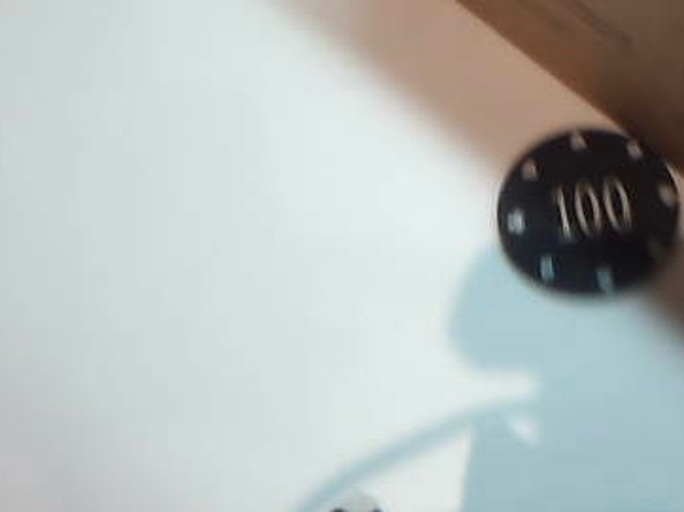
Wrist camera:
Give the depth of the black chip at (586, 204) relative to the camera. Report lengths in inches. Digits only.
7.3
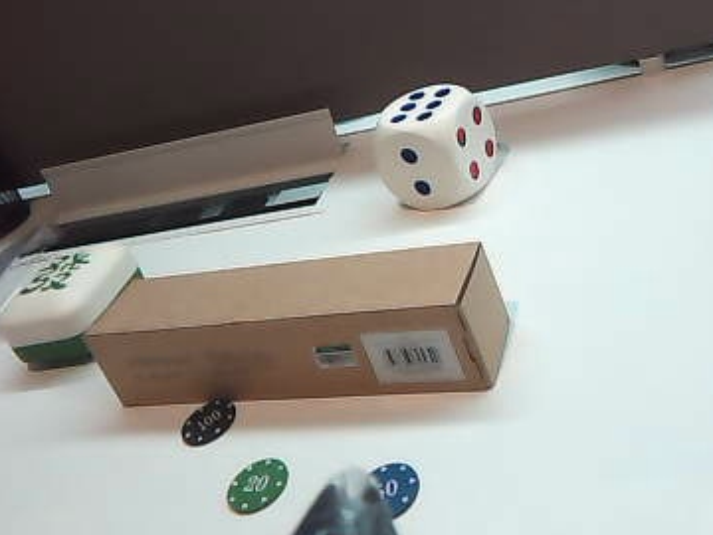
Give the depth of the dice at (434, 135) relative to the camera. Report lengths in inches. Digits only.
28.6
